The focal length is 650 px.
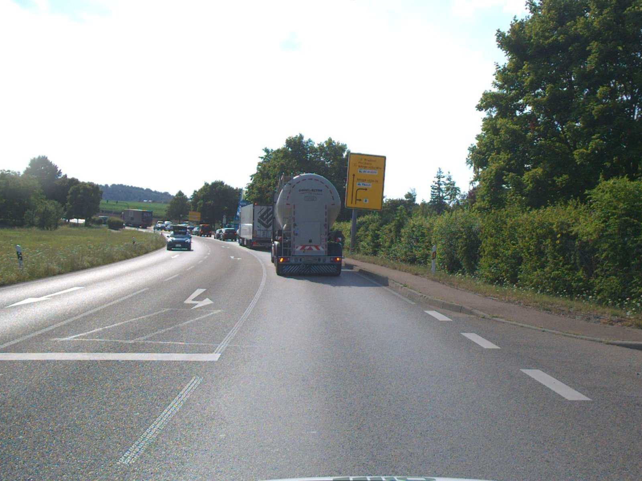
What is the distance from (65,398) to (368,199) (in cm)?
3757

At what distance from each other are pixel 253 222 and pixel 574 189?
131 feet

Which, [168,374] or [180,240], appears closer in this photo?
[168,374]

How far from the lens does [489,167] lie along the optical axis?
24.0 m

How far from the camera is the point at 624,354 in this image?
9069 millimetres

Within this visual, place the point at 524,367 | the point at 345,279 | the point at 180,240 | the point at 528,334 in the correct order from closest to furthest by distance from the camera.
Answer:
the point at 524,367
the point at 528,334
the point at 345,279
the point at 180,240

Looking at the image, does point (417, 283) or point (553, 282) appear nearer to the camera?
point (553, 282)

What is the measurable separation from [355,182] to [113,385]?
1454 inches

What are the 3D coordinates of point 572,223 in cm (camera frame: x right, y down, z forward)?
(593, -37, 1504)

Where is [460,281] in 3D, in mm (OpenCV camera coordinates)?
(4121, 1175, 19012)

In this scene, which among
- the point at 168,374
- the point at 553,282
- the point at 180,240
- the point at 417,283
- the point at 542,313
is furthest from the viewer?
the point at 180,240

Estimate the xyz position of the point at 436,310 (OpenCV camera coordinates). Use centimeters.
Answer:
(249, 143, 1392)

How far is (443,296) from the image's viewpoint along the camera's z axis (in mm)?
15360

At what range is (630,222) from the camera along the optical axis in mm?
13323

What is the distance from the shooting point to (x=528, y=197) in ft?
68.2

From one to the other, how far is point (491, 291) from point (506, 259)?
1.91 meters

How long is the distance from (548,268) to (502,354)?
718 cm

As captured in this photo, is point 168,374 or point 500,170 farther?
point 500,170

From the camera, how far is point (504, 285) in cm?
1650

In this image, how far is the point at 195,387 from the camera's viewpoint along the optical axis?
672 cm

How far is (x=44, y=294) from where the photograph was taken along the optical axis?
1654 cm

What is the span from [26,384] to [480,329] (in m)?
7.28

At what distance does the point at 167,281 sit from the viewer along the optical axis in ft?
69.7
